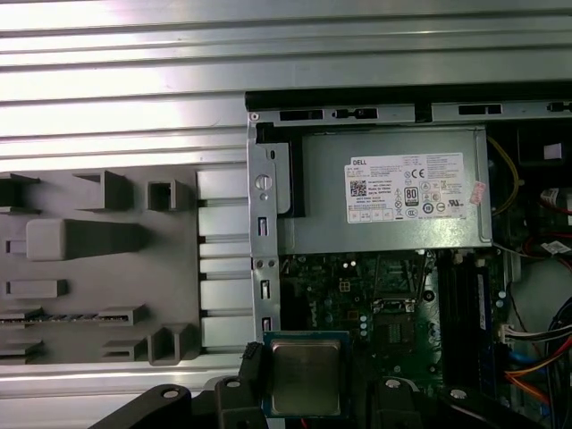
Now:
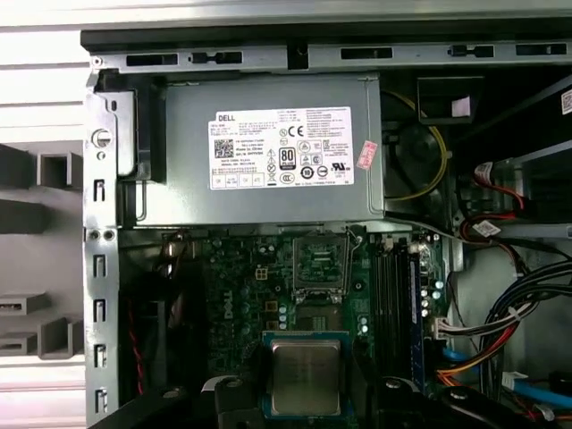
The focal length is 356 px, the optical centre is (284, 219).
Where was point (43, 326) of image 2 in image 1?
[152, 336]
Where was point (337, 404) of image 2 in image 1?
moved
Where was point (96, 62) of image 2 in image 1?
[254, 117]
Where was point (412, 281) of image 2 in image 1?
[480, 292]
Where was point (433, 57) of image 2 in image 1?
[536, 112]
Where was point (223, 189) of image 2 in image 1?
[359, 223]
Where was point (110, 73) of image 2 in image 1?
[266, 127]
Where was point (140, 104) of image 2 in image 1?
[293, 152]
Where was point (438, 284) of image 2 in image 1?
[501, 294]
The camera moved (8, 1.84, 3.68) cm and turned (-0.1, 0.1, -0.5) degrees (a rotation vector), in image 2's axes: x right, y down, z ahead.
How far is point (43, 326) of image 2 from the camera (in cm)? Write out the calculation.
Match in image 1: (152, 336)
Lens distortion: small
With the camera's turn undone = (152, 336) rotated by (0.1, -0.1, 0.5) degrees = (150, 334)
Shift in x = 150 - 43 = 107 px
Pixels from centre = 150 - 284 = -134 px
Depth = (focal length * move right - pixels from centre * move ahead) / shift = (356 * 8 - (-134) * 3.68) / 107 = (2848 - (-493.12)) / 107 = 3341.12 / 107 = 31.2 cm
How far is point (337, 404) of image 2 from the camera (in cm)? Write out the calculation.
Match in image 1: it moved, so can't triangulate
Estimated depth: about 15.0 cm
